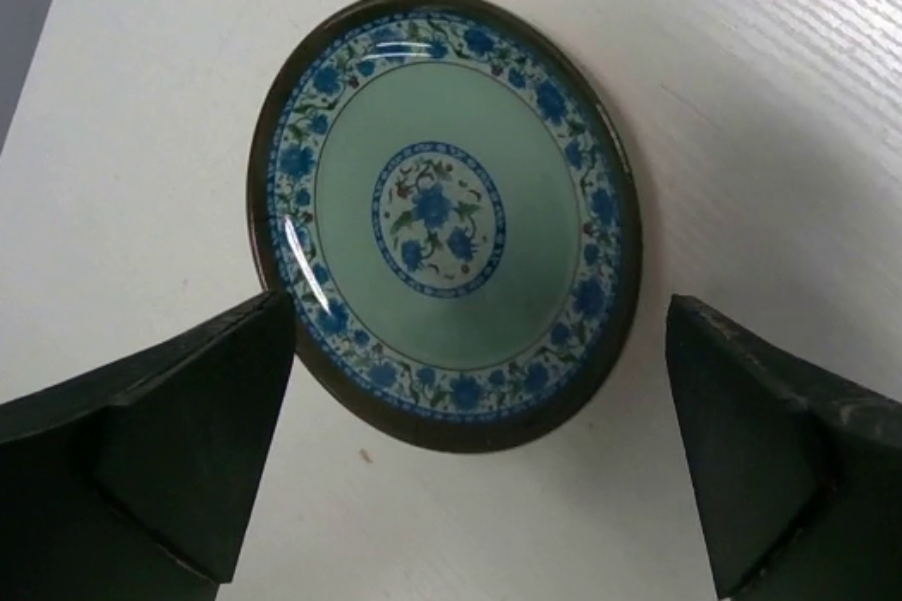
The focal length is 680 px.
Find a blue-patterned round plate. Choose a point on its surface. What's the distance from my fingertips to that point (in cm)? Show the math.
Where the fingertips would meet: pixel (476, 309), depth ≈ 14.9 cm
Blue-patterned round plate: pixel (442, 193), depth ≈ 23.2 cm
Forward = object depth − fingertip depth = 23.2 − 14.9 = 8.3 cm
Right of the fingertips ≈ -1.5 cm
Down from the fingertips ≈ -3.1 cm
Distance = √(forward² + right² + down²) = √(8.3² + (-1.5)² + (-3.1)²) = 9.0 cm
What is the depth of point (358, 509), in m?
0.283
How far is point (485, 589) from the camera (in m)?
0.261
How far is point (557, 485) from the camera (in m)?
0.239
